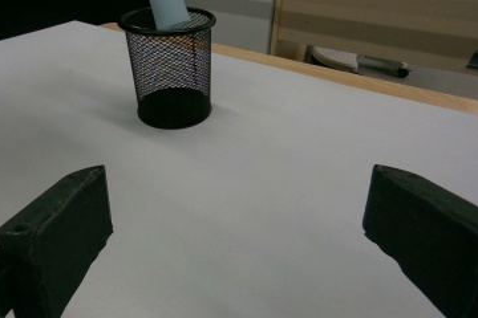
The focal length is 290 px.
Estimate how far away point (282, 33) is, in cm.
144.3
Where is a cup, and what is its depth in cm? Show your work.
Pixel: (171, 65)
Endpoints: (130, 64), (210, 64)
Size in pixels = 210 - 130 = 80 px
Real size: about 7.6 cm
Distance from the camera = focal length * real size / size in pixels = 290 * 7.6 / 80 = 27.6 cm
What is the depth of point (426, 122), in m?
0.31
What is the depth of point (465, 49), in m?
1.08
